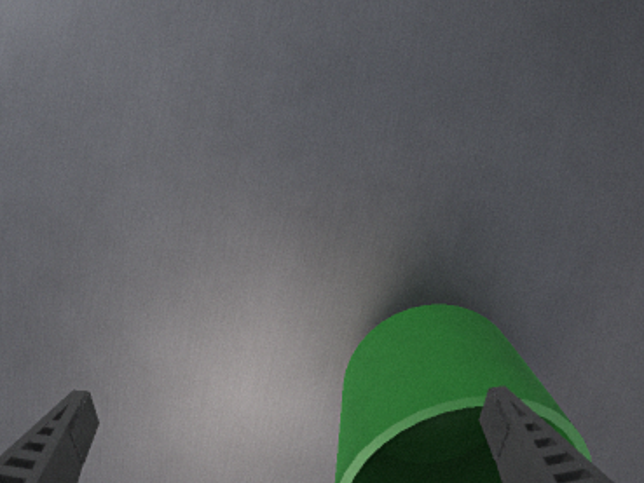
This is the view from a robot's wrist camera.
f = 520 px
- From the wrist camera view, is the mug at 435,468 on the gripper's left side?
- no
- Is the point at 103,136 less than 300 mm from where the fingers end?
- yes
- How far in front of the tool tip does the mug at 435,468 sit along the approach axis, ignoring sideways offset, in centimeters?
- Roughly 5.9 cm ahead of the tips.
